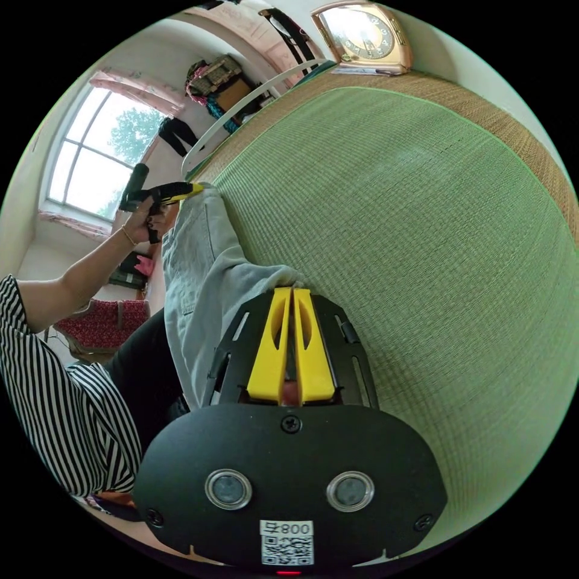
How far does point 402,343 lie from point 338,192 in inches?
9.80

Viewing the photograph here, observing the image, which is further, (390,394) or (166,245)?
(166,245)

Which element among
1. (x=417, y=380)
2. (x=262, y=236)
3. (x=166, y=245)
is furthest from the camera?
(x=166, y=245)

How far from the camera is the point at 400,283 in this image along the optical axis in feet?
0.614

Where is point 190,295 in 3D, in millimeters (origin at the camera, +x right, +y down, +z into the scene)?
(-249, 1, 369)

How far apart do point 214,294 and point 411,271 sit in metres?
0.323

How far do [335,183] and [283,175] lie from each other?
5.33 inches

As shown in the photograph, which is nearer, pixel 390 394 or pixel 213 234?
pixel 390 394

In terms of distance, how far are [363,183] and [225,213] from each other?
0.317 metres

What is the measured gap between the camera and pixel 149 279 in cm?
289.2

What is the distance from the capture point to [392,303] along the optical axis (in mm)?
189

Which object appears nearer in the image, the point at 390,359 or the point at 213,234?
the point at 390,359

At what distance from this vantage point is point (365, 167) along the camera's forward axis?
23.3 centimetres

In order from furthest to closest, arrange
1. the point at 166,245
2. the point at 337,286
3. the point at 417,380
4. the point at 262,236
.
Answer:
the point at 166,245
the point at 262,236
the point at 337,286
the point at 417,380

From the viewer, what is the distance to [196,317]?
1.091 ft

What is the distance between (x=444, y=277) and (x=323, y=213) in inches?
7.95

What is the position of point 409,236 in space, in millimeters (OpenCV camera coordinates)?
(153, -78, 187)

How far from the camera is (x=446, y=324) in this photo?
15.0 centimetres

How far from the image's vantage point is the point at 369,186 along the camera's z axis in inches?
8.88

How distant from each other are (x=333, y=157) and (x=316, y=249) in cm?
21.0

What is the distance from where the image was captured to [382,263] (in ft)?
0.664

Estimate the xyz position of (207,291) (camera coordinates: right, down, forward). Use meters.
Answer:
(-0.167, -0.008, 0.308)

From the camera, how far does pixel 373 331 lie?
0.195 metres
